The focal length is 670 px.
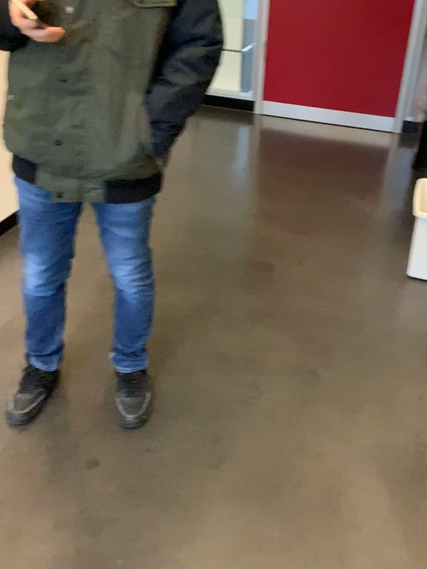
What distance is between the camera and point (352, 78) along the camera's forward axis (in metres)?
4.42

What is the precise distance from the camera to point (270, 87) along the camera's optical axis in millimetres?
4649

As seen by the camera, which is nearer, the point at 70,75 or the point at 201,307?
the point at 70,75

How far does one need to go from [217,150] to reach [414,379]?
2.27m

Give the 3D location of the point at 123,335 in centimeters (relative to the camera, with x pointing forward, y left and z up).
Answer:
(206, 28, -16)

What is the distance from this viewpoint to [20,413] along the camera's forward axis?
206cm

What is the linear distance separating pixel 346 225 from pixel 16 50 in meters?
2.04

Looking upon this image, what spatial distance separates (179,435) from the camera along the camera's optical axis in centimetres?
202

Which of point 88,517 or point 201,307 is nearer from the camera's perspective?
point 88,517

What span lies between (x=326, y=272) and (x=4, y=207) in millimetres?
1432

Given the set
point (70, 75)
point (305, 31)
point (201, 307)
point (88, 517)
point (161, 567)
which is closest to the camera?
point (70, 75)

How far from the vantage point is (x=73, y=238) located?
283cm

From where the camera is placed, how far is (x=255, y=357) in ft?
7.74

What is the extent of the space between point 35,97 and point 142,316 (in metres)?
0.74

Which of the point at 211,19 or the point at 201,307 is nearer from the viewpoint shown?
the point at 211,19

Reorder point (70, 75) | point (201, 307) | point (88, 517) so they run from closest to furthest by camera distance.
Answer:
point (70, 75), point (88, 517), point (201, 307)

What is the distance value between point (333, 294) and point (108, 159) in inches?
56.5

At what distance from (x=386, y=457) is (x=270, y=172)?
2225 mm

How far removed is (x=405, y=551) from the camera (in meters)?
1.67

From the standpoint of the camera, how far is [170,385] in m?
2.22

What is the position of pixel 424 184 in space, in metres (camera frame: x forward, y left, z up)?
(2.99, -0.96, 0.45)

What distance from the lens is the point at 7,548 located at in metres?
1.67

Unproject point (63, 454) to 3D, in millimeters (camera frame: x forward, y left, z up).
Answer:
(1941, 431, -490)
